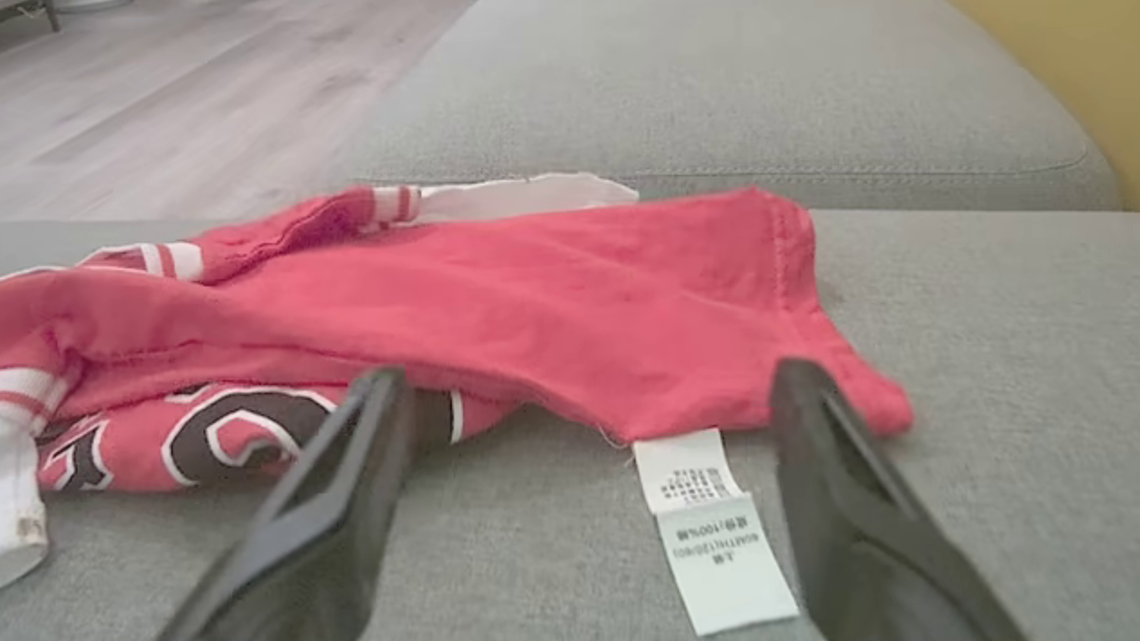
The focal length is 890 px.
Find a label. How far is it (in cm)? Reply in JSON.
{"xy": [721, 528], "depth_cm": 22.4}
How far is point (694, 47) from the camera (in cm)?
69.7
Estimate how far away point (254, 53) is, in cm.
240.5
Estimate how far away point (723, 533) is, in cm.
22.3
